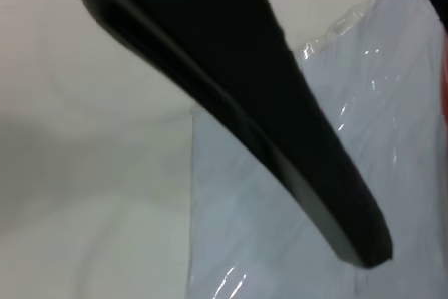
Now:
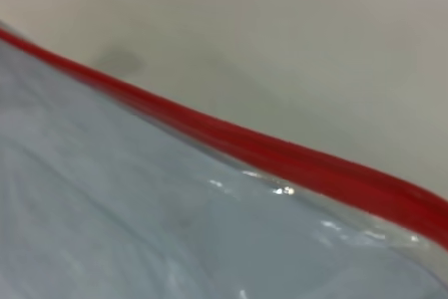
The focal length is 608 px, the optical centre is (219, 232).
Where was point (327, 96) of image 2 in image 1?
out of view
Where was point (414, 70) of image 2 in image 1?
out of view
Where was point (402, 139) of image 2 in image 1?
out of view
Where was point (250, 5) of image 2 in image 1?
out of view
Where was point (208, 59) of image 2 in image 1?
out of view
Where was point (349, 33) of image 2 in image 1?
out of view
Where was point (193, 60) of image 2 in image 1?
out of view
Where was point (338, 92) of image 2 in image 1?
out of view
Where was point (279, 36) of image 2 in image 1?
out of view
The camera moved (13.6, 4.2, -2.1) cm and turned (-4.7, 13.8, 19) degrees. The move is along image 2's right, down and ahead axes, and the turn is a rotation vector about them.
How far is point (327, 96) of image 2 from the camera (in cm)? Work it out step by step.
Match in image 1: out of view, so can't triangulate
Depth by eye ≈ 30.0 cm
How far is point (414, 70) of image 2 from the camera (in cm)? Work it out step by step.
Match in image 1: out of view, so can't triangulate
Depth by eye ≈ 29.6 cm
